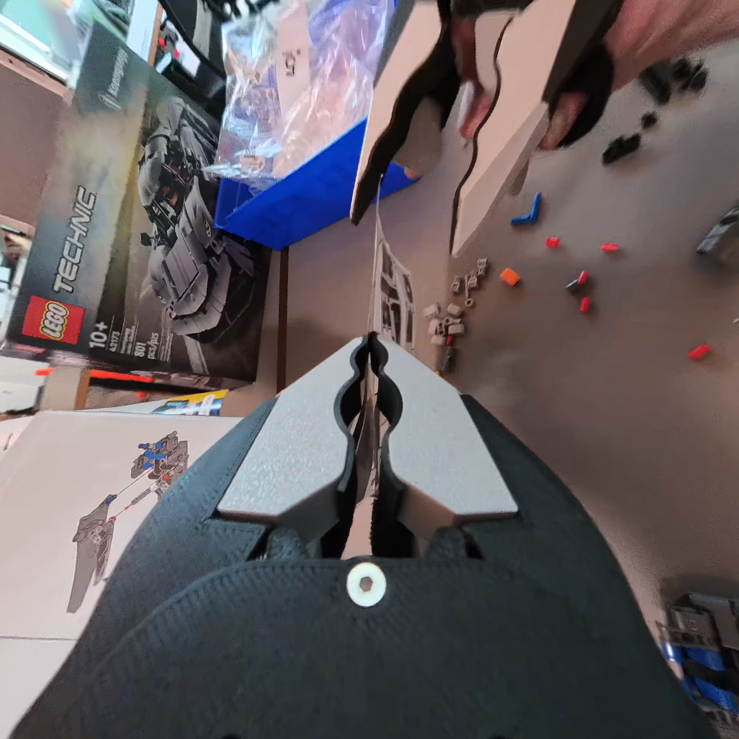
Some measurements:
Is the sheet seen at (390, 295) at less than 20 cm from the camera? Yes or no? Yes.
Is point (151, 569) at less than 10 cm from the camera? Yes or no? Yes.
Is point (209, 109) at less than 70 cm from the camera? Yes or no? No.
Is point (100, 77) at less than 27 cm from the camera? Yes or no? No.
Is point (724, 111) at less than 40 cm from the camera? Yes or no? Yes.
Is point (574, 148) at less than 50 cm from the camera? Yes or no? Yes.
